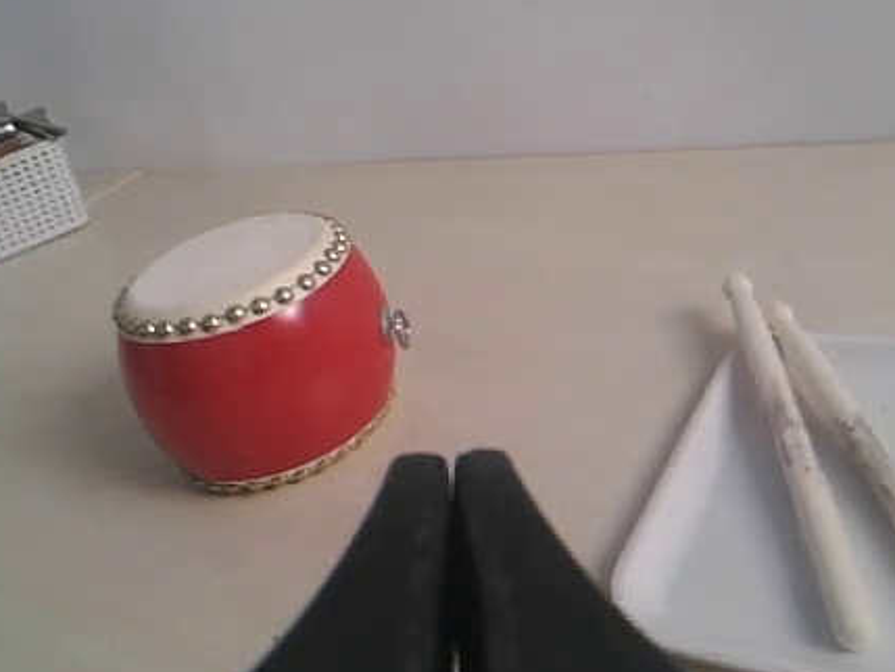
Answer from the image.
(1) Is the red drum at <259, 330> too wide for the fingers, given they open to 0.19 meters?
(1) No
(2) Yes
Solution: 1
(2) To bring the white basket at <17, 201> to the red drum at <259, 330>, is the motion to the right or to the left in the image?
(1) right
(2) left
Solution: 1
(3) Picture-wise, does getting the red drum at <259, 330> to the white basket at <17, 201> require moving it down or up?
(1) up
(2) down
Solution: 1
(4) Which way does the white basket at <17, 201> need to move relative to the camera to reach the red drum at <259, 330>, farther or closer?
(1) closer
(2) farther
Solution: 1
